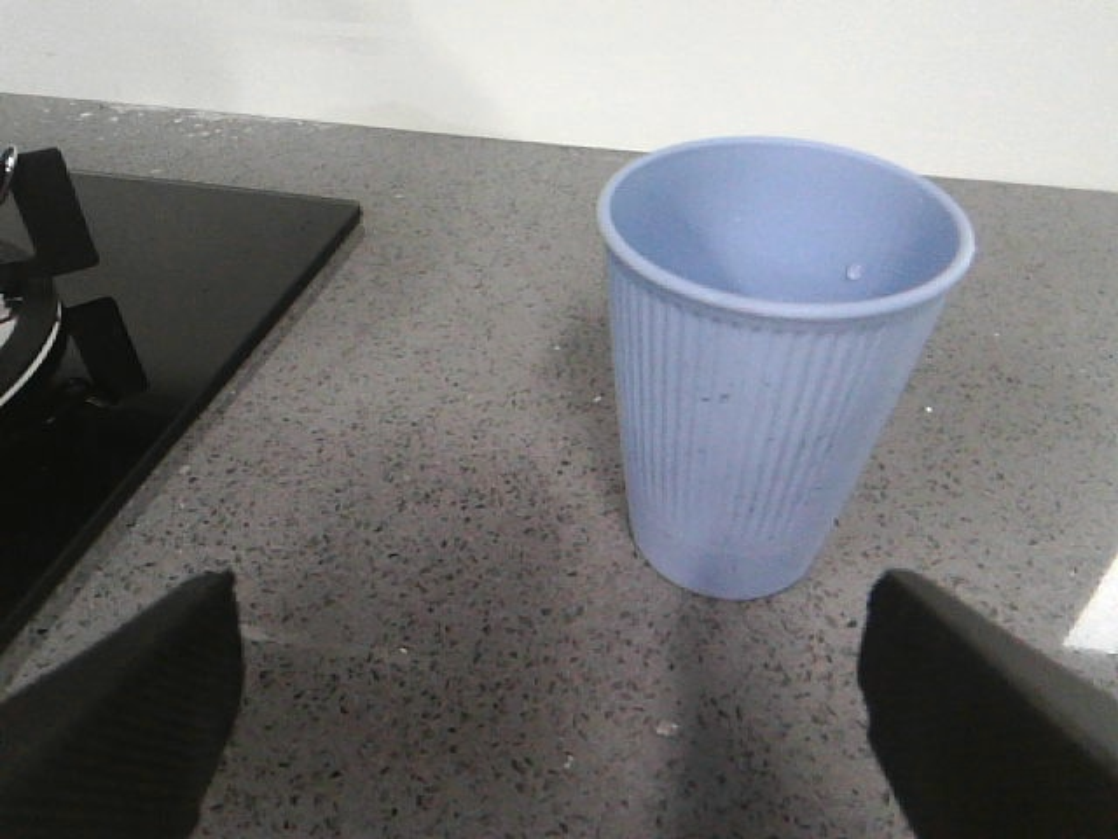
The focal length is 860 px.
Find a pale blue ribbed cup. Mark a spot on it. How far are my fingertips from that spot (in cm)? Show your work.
Where the fingertips would meet: at (575, 635), depth: about 11.7 cm
Pale blue ribbed cup: at (781, 270), depth: about 23.6 cm
Ahead = object depth - fingertip depth = 23.6 - 11.7 = 11.9 cm
Right of the fingertips: about 5.9 cm
Down from the fingertips: about -6.7 cm
Total distance = sqrt(ahead^2 + right^2 + down^2) = sqrt(11.9^2 + 5.9^2 + (-6.7)^2) = 14.9 cm
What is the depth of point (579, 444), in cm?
29.4
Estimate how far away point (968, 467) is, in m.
0.286
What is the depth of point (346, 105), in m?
0.492
